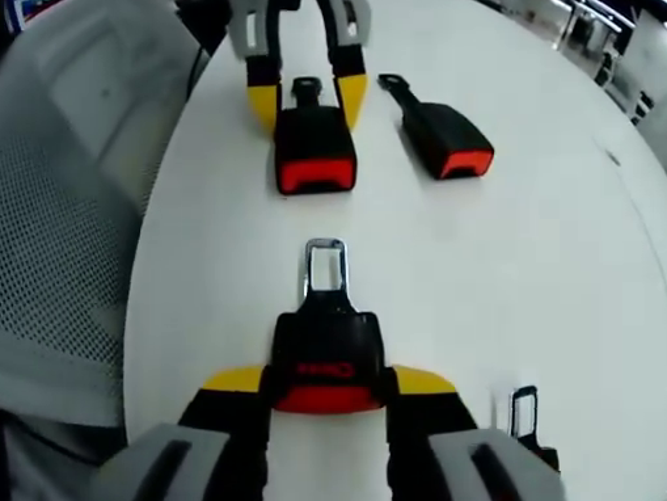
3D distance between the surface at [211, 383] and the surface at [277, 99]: 6.9 inches
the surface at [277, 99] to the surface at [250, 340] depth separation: 1.4 inches
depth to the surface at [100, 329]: 5.2 inches
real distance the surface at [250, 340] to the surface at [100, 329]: 4.5 inches
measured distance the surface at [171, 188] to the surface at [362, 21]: 7.0 inches
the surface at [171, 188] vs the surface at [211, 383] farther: The surface at [171, 188]
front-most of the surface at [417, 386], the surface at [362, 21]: The surface at [417, 386]
